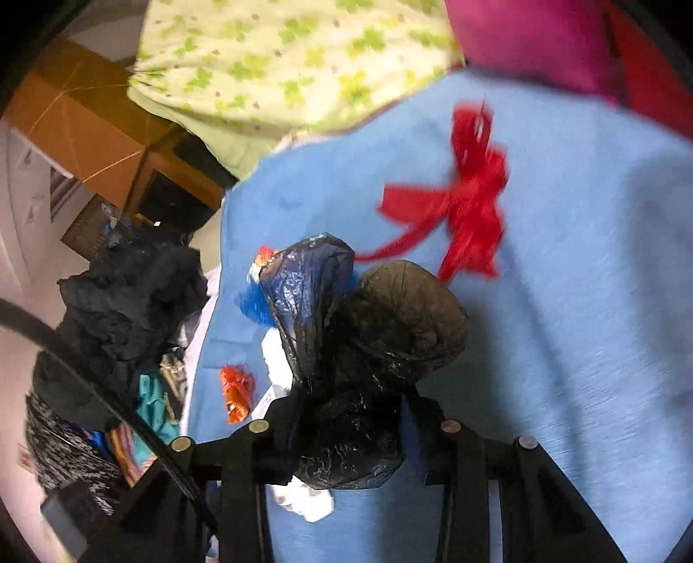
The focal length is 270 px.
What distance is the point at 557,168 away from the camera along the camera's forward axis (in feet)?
0.48

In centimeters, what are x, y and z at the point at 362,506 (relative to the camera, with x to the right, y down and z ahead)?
(0.8, 13.7, 14.2)

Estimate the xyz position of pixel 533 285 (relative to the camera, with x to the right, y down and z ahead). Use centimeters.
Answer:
(11.1, -1.2, 13.4)

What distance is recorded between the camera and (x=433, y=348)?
3.75 inches

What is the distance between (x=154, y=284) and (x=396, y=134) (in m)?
0.59

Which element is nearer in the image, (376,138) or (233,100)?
(376,138)

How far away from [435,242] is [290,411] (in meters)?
0.17

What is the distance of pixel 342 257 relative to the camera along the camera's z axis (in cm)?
9.6

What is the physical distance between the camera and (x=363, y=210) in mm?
299

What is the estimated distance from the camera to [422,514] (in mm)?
117

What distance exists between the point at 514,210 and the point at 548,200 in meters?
0.03

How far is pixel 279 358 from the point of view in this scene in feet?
0.78

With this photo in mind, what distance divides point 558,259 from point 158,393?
0.69 m

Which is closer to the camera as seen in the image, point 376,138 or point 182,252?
point 376,138

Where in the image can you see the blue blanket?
(584,303)

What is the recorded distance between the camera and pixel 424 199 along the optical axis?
8.76 inches

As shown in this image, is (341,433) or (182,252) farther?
(182,252)

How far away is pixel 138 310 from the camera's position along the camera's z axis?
450mm

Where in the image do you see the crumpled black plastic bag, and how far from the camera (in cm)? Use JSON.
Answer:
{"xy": [373, 346], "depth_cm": 9.8}
